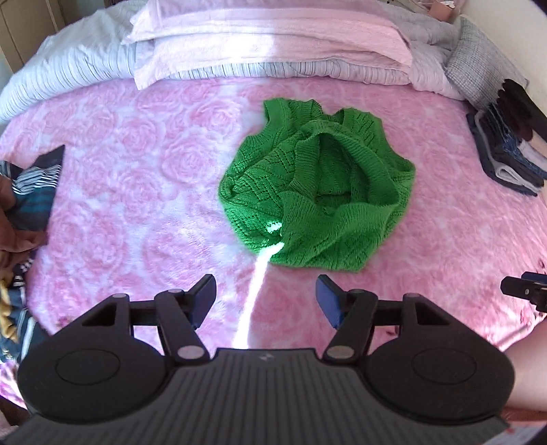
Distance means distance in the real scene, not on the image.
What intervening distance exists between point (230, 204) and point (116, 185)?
0.25m

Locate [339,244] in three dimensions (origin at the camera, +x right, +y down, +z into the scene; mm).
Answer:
(118, 38, 397)

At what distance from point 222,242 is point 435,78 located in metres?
0.82

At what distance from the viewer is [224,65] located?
1.767ft

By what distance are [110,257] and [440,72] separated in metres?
1.05

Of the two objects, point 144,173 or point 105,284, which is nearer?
point 105,284

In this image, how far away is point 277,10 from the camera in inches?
16.96

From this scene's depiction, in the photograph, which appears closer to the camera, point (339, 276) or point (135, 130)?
point (339, 276)

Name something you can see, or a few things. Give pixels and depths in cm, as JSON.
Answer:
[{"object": "crumpled green knitted vest", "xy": [318, 185], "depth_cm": 46.5}, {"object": "pink rose-patterned blanket", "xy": [137, 192], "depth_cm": 44.8}]

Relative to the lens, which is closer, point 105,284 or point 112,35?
point 105,284

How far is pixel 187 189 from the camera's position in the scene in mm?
458

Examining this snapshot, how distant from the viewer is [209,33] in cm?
46.4

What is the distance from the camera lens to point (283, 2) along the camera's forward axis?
41.7 cm

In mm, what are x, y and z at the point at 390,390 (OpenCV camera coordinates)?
(29, 39, 44)

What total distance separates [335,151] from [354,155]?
49 mm

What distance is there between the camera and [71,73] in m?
0.45

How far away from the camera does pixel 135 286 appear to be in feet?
1.22

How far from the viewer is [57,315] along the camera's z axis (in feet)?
1.06
